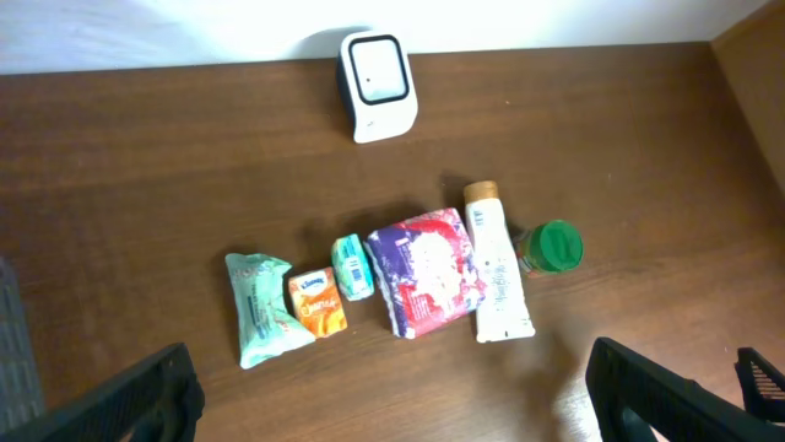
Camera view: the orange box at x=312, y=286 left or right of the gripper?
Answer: left
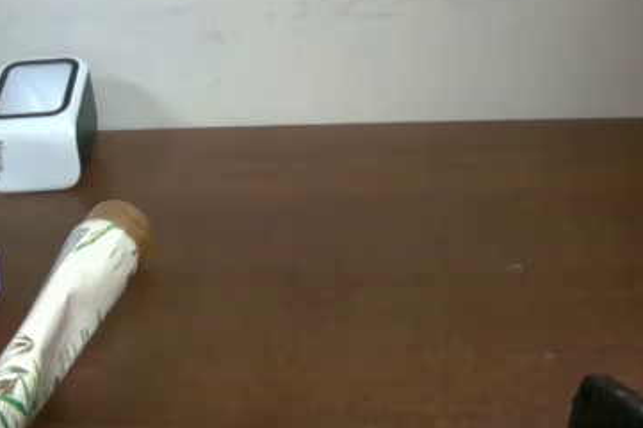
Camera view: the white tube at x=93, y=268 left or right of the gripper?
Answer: left
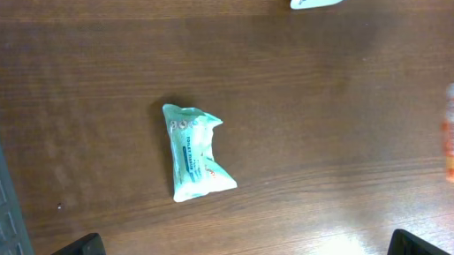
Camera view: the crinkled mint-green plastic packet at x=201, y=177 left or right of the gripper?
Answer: left
